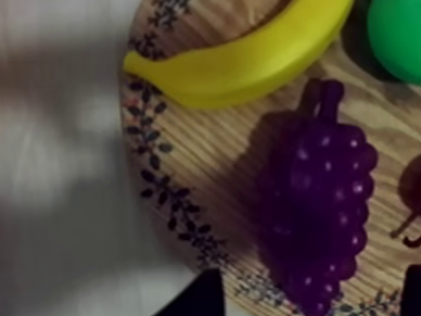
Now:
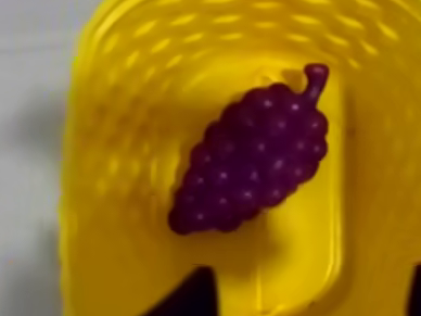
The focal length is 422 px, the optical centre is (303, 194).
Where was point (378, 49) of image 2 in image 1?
out of view
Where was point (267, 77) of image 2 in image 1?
out of view
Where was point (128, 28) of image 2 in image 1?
out of view
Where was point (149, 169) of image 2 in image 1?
out of view
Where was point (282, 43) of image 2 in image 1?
out of view
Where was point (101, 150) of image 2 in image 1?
out of view
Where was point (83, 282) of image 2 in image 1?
out of view
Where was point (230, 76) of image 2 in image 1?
out of view
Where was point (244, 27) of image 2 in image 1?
out of view
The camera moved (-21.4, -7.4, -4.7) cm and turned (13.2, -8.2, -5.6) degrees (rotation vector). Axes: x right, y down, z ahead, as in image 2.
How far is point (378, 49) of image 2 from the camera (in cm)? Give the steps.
In image 1: out of view, so can't triangulate
Depth by eye ≈ 24.7 cm
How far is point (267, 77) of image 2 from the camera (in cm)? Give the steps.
In image 1: out of view, so can't triangulate
Depth by eye ≈ 29.1 cm
